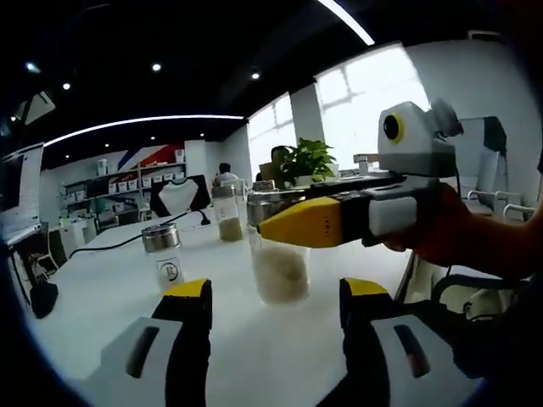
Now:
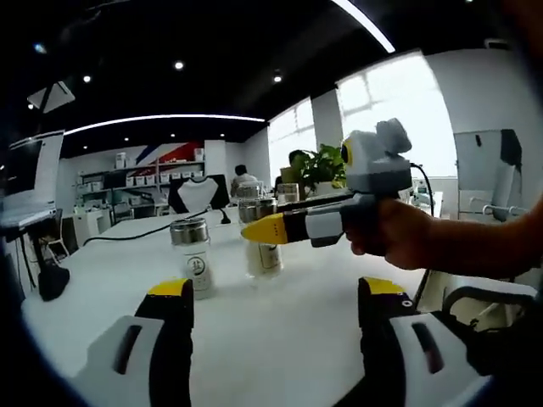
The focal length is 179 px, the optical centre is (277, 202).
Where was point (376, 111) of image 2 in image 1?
[355, 103]
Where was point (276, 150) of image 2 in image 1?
[255, 147]
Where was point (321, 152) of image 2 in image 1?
[300, 146]
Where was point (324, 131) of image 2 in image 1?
[303, 126]
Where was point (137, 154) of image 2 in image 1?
[119, 160]
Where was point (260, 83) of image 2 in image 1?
[237, 81]
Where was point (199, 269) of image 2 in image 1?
[173, 275]
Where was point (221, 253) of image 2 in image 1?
[200, 255]
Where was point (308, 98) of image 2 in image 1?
[286, 94]
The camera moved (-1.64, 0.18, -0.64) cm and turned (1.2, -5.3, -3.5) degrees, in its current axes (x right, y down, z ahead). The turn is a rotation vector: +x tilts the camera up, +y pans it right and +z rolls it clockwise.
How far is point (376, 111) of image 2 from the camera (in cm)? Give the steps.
In image 1: (355, 103)
Lens distortion: too large to triangulate
Estimated depth ≈ 206.8 cm
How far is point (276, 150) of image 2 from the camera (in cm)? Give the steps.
In image 1: (255, 147)
Lens distortion: small
Without the rotation = (255, 147) rotated by (-1.2, 5.3, 3.5) degrees = (275, 151)
Shift in x = 275 - 276 = -1 px, too small to triangulate
Estimated depth ≈ 428.8 cm
